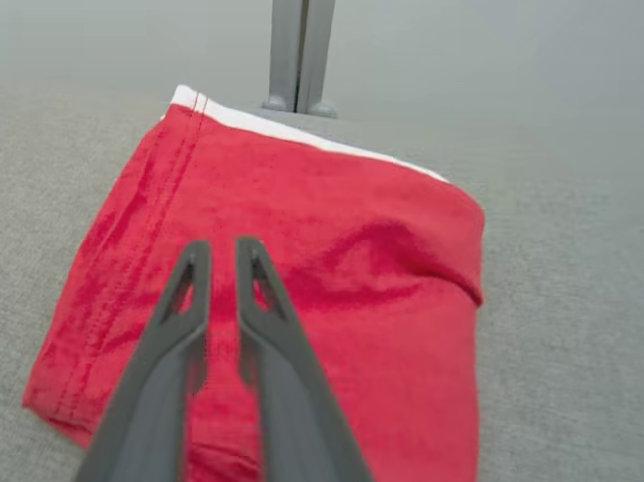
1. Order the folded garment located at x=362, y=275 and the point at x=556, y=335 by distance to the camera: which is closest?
The folded garment located at x=362, y=275.
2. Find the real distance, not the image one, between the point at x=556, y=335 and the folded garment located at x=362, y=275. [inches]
About 3.7 in.
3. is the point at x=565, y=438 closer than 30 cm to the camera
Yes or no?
Yes.
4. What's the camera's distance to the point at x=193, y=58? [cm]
About 65.2 cm.
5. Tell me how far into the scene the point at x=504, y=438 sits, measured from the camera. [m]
About 0.193 m.
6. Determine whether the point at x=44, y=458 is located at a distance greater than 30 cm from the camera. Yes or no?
No.
